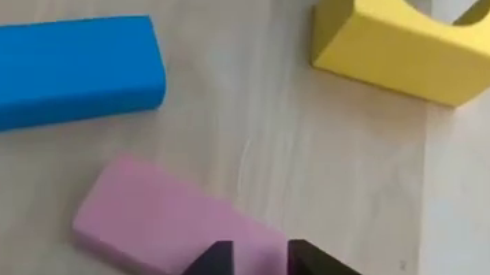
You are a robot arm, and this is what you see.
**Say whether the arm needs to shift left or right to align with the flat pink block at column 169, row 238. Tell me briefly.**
Left for the flat pink block at column 169, row 238.

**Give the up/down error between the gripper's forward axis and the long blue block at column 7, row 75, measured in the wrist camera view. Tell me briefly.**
Looks like 41 millimeters up.

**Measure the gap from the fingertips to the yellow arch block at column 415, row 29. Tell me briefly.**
About 85 millimeters straight-line.

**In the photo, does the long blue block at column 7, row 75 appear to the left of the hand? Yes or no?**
yes

